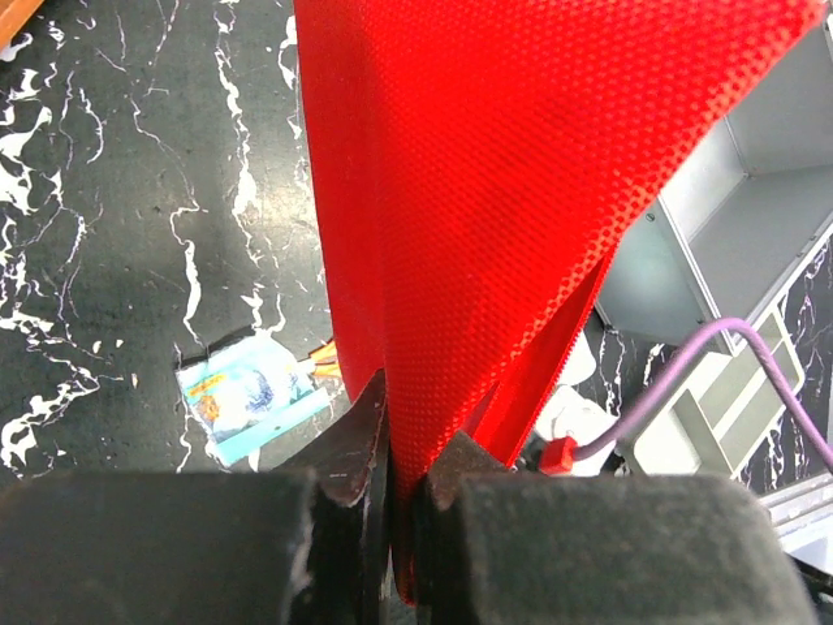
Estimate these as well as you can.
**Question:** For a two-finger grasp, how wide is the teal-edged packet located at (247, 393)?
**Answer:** Around 2.8 in.

